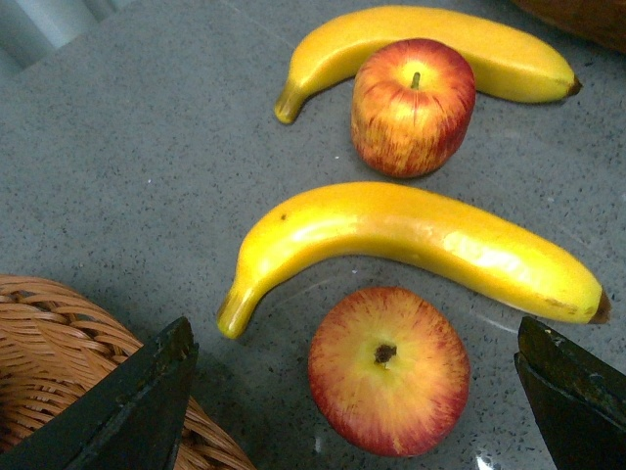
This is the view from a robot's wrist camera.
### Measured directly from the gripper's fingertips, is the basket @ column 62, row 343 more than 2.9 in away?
Yes.

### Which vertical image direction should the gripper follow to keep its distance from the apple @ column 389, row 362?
Up.

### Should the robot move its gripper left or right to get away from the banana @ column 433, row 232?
Left.

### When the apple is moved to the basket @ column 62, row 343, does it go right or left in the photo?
Left.

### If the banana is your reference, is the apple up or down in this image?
Down.

